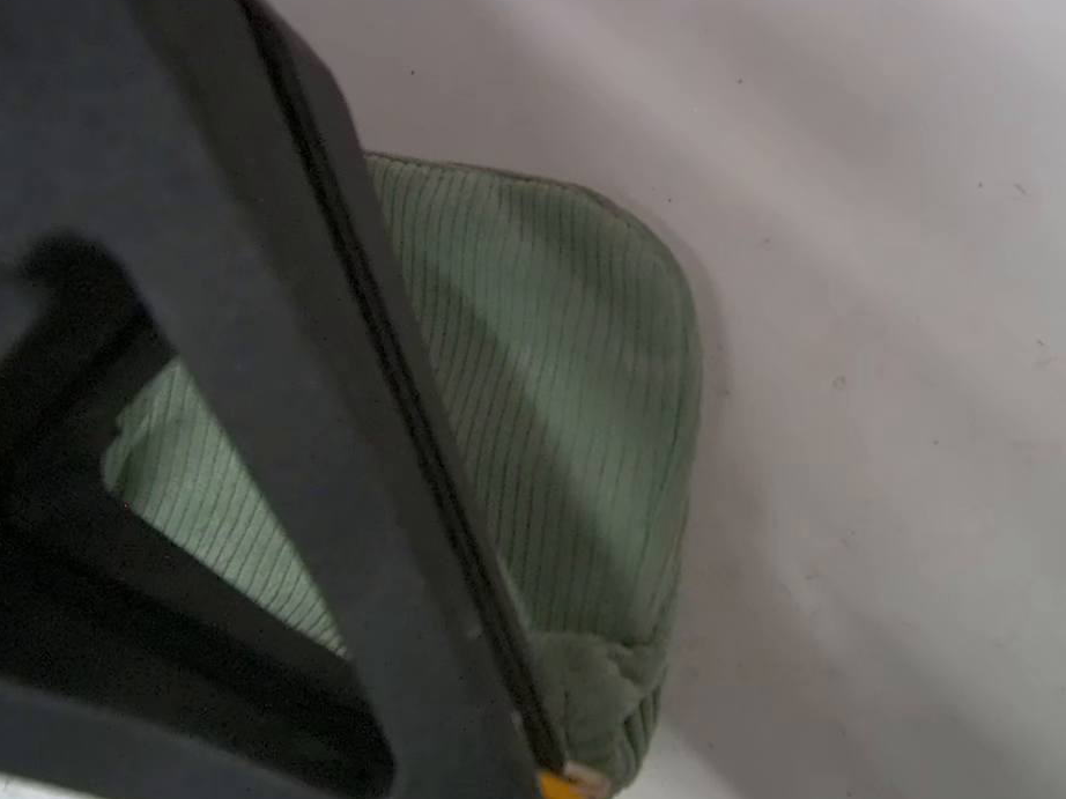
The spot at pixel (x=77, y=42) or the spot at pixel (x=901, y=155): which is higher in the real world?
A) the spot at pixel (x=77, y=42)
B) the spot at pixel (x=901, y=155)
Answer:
A)
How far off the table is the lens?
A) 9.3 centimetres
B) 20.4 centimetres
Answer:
B)
